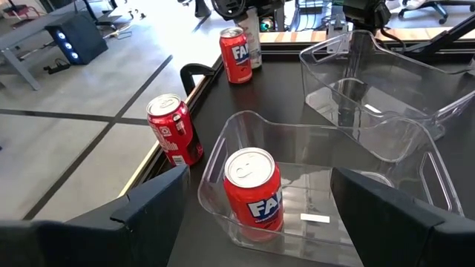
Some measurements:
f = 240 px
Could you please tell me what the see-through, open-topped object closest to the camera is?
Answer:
It is a clear plastic bin.
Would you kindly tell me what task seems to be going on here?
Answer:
The gripper seems to be picking up a can from a bin or placing one into it.
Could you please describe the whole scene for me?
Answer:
A gripper's two dark fingers reach over a dark tabletop that holds clear plastic bins and red drink cans. One can is inside the nearest bin, and others stand outside it. Beyond the table there is a tiled floor with some equipment in the background.
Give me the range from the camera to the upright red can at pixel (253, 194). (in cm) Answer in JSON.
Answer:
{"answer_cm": 24.2}
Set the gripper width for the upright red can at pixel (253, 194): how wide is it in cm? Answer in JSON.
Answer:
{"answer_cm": 5.9}
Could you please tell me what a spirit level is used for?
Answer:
It is used to check whether a surface is perfectly horizontal or vertical.
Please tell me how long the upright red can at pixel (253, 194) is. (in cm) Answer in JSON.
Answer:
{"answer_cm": 9.0}
